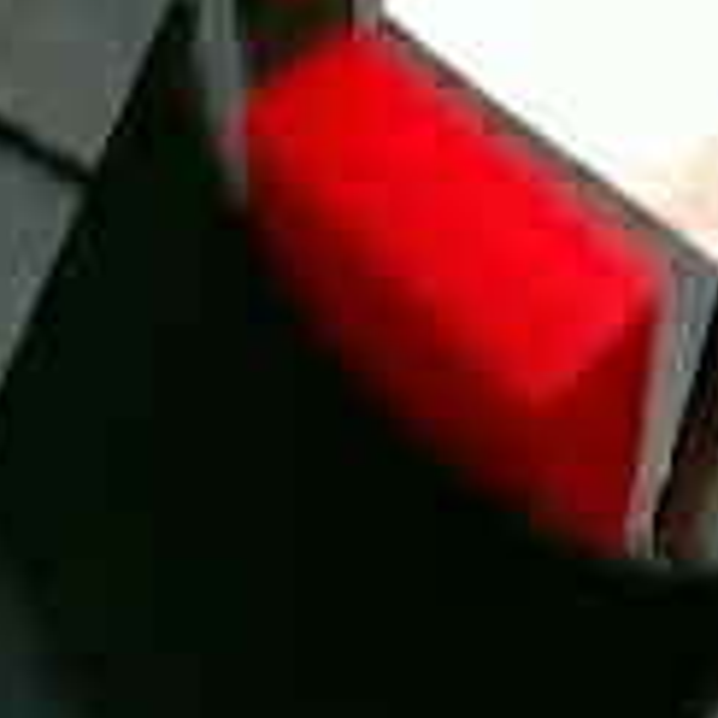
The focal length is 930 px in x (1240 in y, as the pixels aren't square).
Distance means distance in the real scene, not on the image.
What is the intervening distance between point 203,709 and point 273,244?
51mm

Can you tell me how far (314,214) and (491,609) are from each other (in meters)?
0.048

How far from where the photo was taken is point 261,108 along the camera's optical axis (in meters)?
0.142

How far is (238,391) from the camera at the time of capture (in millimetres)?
135

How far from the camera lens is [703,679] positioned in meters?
0.091

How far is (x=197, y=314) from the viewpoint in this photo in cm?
14.2

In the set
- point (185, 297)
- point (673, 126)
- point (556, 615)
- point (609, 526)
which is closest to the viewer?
point (556, 615)

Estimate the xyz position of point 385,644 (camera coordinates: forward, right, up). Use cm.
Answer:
(11.4, 0.3, -2.7)

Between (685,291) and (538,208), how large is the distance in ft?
1.134

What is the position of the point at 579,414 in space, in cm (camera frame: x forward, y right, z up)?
(11.1, 2.7, -0.5)

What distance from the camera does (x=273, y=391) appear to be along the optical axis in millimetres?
131

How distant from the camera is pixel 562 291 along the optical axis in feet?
0.372

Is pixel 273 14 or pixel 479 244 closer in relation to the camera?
pixel 479 244

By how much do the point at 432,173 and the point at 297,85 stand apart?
0.093 ft

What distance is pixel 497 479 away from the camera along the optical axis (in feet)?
0.358

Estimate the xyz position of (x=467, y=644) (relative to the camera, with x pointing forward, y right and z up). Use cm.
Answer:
(10.7, 1.3, -2.5)

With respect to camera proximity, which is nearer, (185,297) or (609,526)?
(609,526)

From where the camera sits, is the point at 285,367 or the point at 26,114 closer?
the point at 285,367

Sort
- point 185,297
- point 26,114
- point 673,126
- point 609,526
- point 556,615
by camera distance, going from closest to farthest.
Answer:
1. point 556,615
2. point 609,526
3. point 185,297
4. point 26,114
5. point 673,126

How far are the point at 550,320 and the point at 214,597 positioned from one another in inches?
2.20

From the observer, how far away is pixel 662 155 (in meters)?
0.589

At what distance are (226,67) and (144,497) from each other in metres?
0.357

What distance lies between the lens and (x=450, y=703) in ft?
0.352
